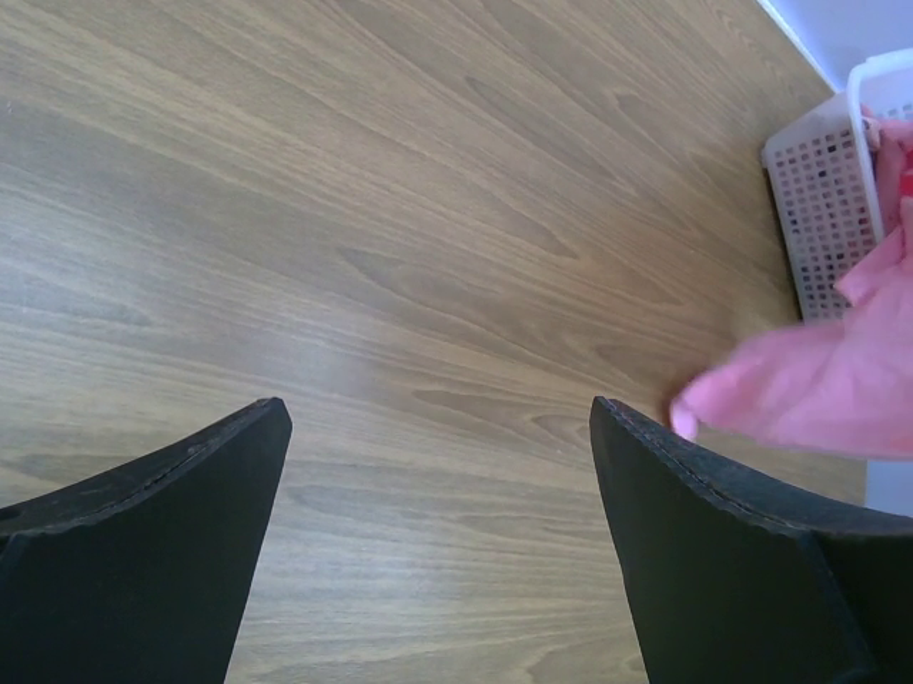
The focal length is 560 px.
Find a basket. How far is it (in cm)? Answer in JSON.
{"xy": [816, 163], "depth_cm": 53.3}
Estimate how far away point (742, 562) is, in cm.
7.3
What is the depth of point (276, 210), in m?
0.30
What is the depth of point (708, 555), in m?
0.08
